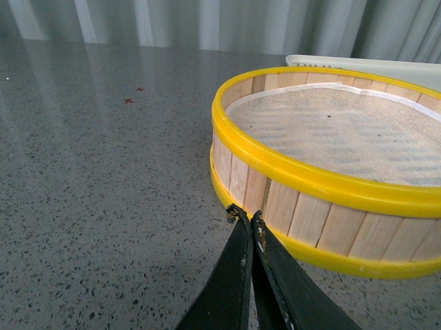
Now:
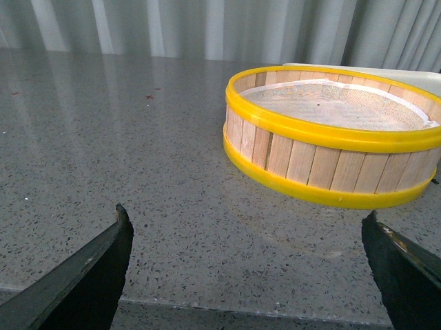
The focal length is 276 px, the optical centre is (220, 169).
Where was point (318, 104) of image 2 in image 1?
[329, 116]
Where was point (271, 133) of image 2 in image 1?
[269, 178]
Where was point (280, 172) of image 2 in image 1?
[280, 227]
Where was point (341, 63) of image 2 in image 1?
[352, 53]
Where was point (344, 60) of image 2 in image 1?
[355, 49]
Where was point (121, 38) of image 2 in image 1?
[105, 26]
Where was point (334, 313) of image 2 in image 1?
out of view
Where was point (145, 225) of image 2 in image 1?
[91, 315]
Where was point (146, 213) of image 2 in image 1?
[96, 291]
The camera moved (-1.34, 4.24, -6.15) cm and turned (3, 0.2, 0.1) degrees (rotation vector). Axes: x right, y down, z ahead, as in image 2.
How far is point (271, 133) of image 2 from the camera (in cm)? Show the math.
Match in image 1: (269, 178)
Lens distortion: small
Without the rotation = (269, 178) rotated by (-3, -0.2, -0.1) degrees = (268, 192)
Disparity in y = 192 − 133 = 59 px
Pixels from centre = 192 − 169 = 23 px
Depth = (focal length × move down − pixels from centre × move ahead) ÷ disparity = (276 × 4.24 − 23 × (-6.15)) ÷ 59 = (1170.24 − (-141.45)) ÷ 59 = 1311.69 ÷ 59 = 22.2 cm
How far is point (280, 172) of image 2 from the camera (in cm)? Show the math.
Match in image 1: (280, 227)
Lens distortion: small
Without the rotation = (280, 227) rotated by (-3, -0.2, -0.1) degrees = (280, 242)
Disparity in y = 242 − 172 = 70 px
Pixels from centre = 242 − 169 = 73 px
Depth = (focal length × move down − pixels from centre × move ahead) ÷ disparity = (276 × 4.24 − 73 × (-6.15)) ÷ 70 = (1170.24 − (-448.95)) ÷ 70 = 1619.19 ÷ 70 = 23.1 cm
